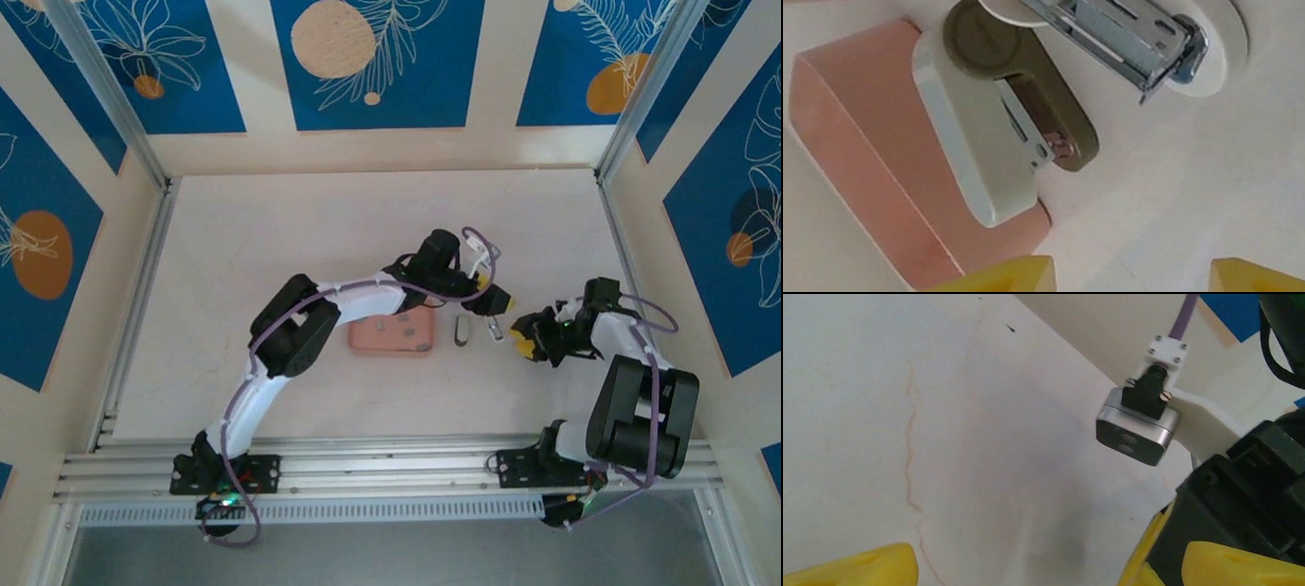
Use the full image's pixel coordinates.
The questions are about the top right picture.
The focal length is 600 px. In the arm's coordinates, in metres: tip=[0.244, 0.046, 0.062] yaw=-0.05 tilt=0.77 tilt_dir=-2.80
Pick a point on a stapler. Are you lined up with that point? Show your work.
Stapler: pixel (1098, 8)
Going straight down, the gripper lands at: (1301, 108)
Offset right in the picture ≈ -0.040 m
Offset up in the picture ≈ 0.015 m
Picture right, in the arm's axes = (cos(yaw), sin(yaw)) = (cos(-0.05), sin(-0.05)) = (0.999, -0.050)
Picture up, in the arm's axes = (-sin(yaw), cos(yaw)) = (0.050, 0.999)
Move = offset right · picture right + offset up · picture up = -0.040 · (0.999, -0.050) + 0.015 · (0.050, 0.999) = (-0.039, 0.017) m
Target = tip + move = (0.244, 0.046) + (-0.039, 0.017) = (0.205, 0.063) m
Length of the move = √((-0.039)² + 0.017²) = 0.043 m
Lined up (within 0.02 m)? 0.043 ≥ 0.02, so no
